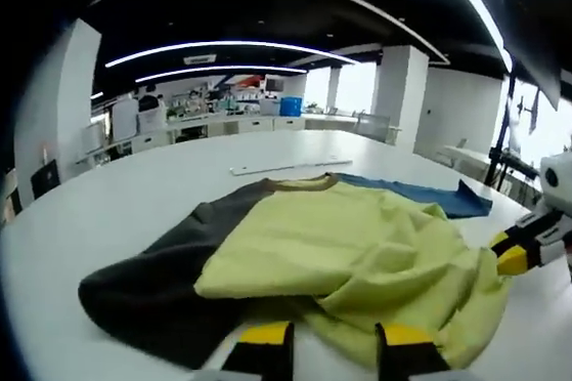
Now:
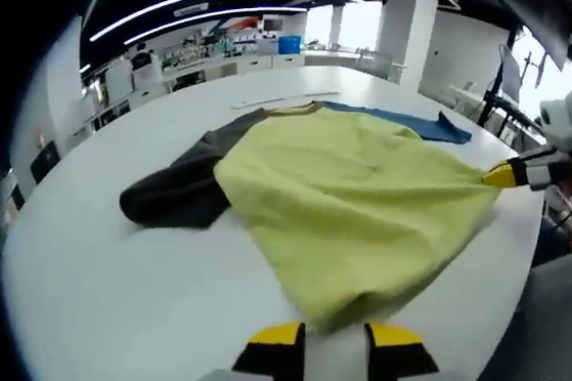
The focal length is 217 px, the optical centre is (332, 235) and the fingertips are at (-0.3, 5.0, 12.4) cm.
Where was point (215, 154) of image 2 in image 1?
[208, 241]
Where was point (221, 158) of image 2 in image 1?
[216, 247]
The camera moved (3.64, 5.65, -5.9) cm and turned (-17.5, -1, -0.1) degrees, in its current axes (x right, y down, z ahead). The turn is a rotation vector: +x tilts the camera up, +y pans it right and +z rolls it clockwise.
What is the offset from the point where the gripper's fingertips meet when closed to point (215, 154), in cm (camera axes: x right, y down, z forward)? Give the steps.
Match in image 1: (208, 241)
Lens distortion: too large to triangulate
Estimated depth: about 23.7 cm
Right of the camera: about -15.1 cm
Down from the camera: about -10.5 cm
Offset = (right, down, depth) - fingertips = (-15.1, -10.5, 23.7) - (-0.3, 5.0, 12.4) = (-14.8, -15.5, 11.3) cm
Between the fingers? no
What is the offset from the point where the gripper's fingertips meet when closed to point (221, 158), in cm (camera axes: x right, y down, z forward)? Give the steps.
Match in image 1: (216, 247)
Lens distortion: too large to triangulate
Estimated depth: about 23.2 cm
Right of the camera: about -13.8 cm
Down from the camera: about -9.6 cm
Offset = (right, down, depth) - fingertips = (-13.8, -9.6, 23.2) - (-0.3, 5.0, 12.4) = (-13.5, -14.6, 10.8) cm
Between the fingers? no
